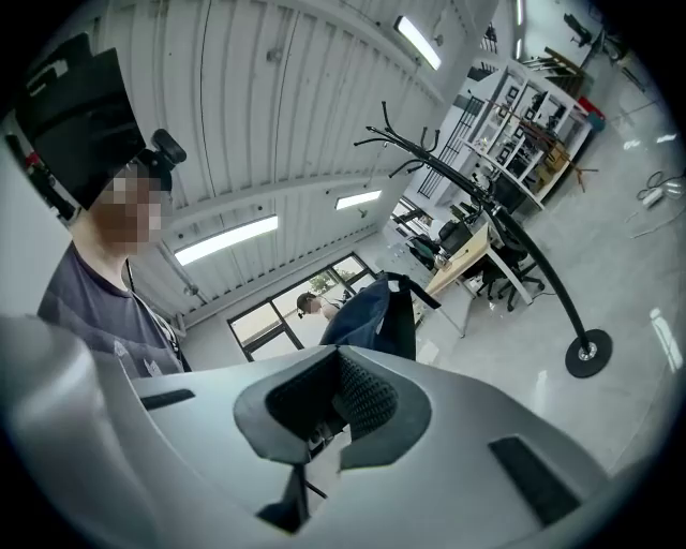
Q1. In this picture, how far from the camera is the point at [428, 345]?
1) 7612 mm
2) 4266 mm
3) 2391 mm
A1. 3) 2391 mm

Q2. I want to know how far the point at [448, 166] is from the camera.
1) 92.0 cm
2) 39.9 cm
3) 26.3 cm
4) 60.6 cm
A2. 4) 60.6 cm

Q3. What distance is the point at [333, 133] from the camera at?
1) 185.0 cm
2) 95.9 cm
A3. 1) 185.0 cm

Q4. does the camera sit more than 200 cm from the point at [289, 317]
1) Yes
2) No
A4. 1) Yes

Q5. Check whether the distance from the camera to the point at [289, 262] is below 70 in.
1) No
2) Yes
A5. 1) No

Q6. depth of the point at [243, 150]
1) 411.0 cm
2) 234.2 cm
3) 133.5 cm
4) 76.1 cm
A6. 3) 133.5 cm

